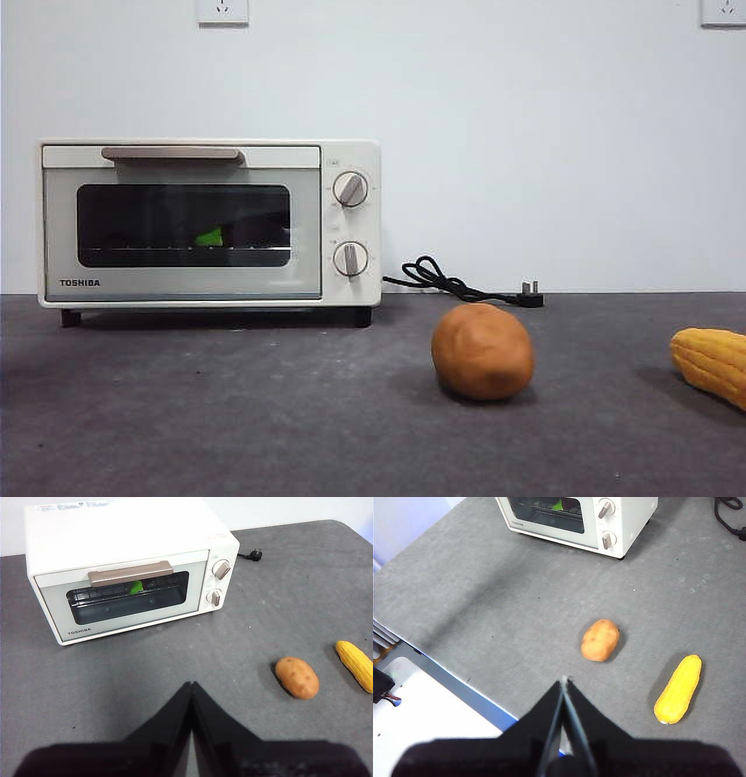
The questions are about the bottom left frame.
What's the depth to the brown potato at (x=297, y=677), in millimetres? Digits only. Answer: 505
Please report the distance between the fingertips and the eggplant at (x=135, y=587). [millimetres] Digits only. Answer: 402
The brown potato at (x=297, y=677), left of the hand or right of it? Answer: right
